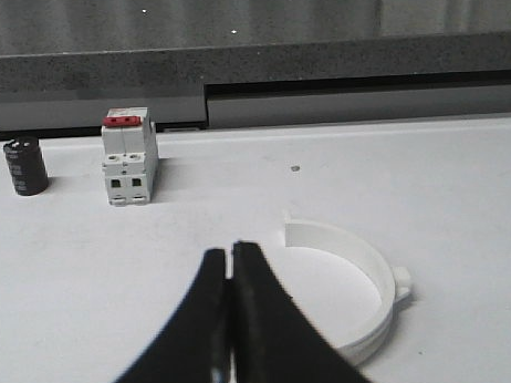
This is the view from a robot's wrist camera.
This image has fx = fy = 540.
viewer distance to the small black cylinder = 47.6cm
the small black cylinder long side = 5.3cm
